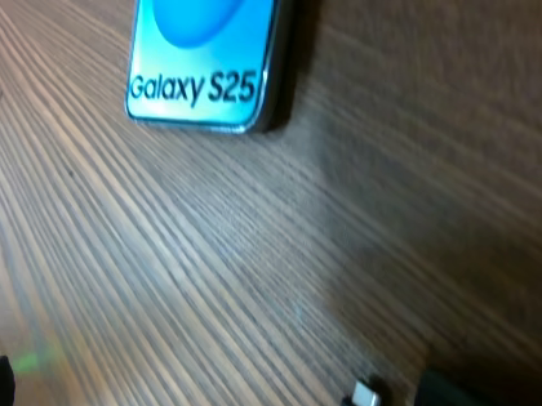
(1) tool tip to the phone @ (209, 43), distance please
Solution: about 9.6 centimetres
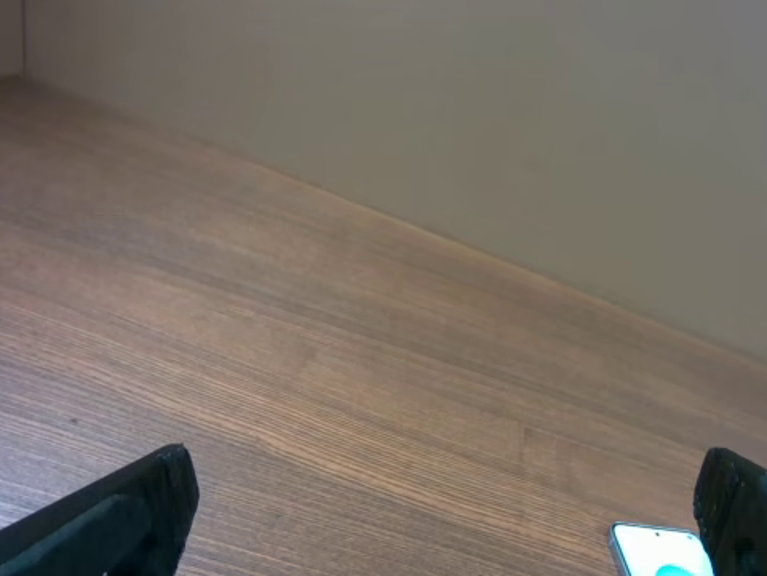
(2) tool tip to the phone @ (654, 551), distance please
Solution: about 29.1 centimetres
